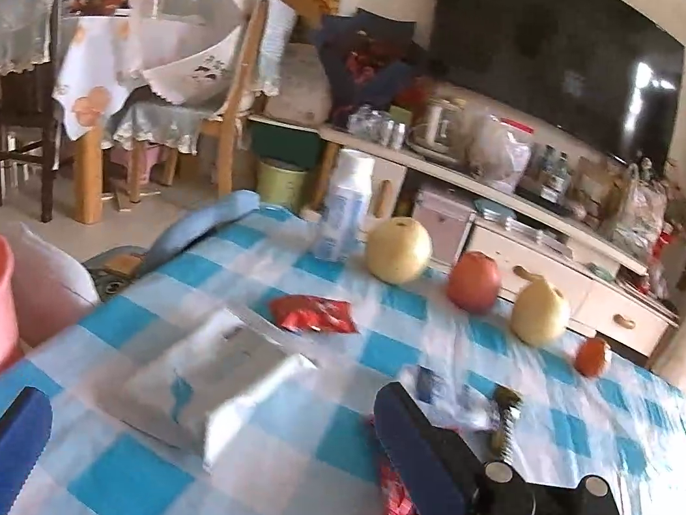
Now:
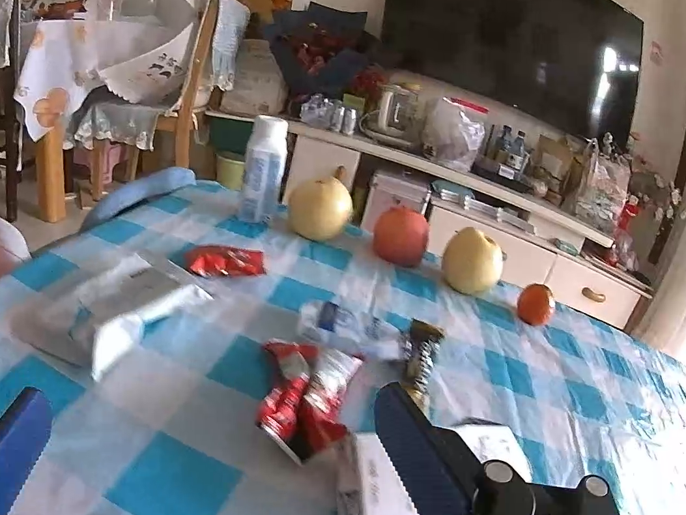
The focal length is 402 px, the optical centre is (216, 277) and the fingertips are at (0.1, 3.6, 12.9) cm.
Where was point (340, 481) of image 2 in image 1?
out of view
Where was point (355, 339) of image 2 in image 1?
[450, 412]
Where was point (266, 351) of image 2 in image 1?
[369, 425]
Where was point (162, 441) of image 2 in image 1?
out of view
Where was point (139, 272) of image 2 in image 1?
[232, 332]
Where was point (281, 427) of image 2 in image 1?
out of view
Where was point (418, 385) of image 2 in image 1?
[503, 457]
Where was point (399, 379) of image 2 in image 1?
[483, 447]
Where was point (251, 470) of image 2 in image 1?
out of view
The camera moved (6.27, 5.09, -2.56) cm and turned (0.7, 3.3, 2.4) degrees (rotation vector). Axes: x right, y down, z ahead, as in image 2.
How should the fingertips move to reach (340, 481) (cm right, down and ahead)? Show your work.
Match in image 1: out of view, so can't triangulate
Depth by eye: about 19.3 cm
Right of the camera: about 6.8 cm
Down from the camera: about 11.2 cm
From the fingertips = (right, down, depth) - fingertips = (6.8, 11.2, 19.3) - (0.1, 3.6, 12.9) = (6.7, 7.6, 6.4) cm
Between the fingers? no
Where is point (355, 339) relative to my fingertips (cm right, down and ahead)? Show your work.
Match in image 1: (450, 412)
Lens distortion: too large to triangulate
Depth by eye: about 28.9 cm
Right of the camera: about 10.5 cm
Down from the camera: about 4.7 cm
From the fingertips = (right, down, depth) - fingertips = (10.5, 4.7, 28.9) - (0.1, 3.6, 12.9) = (10.4, 1.1, 16.0) cm
Between the fingers? no
